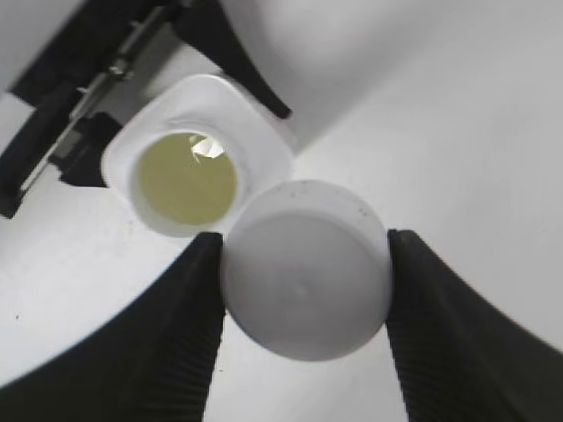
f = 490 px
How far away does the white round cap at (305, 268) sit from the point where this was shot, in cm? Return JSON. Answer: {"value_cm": 10}
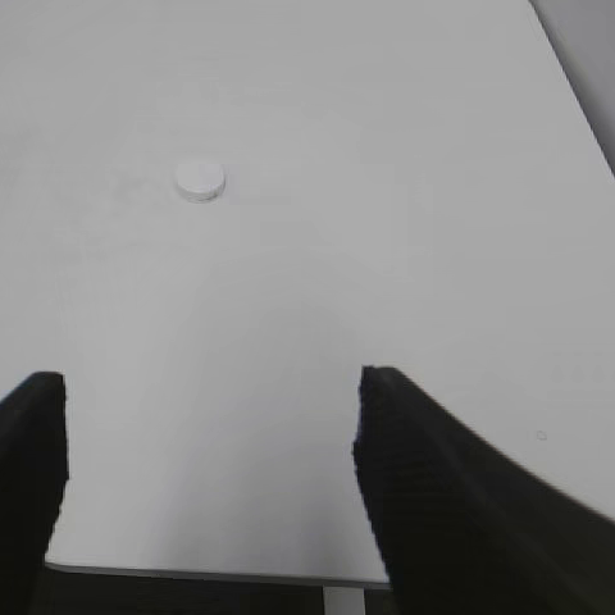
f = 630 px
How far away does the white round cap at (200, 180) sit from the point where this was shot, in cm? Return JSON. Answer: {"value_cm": 49}
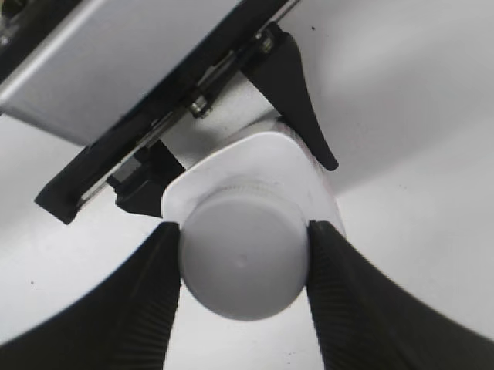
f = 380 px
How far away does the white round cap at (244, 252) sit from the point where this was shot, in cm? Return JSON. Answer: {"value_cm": 11}
